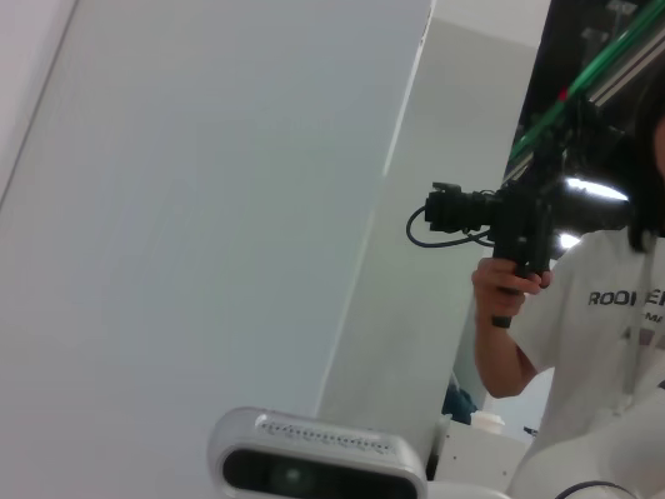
What is the true 3D distance from the point at (254, 191) to the point at (661, 198)? (in inches) Roughly is fine. Leave out the unit. -> 25
Estimate, in the real 3D scene, the distance from the point at (244, 33) to the point at (375, 340). (in inches) Roughly is fine. Leave out the unit. -> 45
How much distance separates the camera from the point at (385, 325)? (in inches) Roughly is fine. Leave out the unit. -> 74
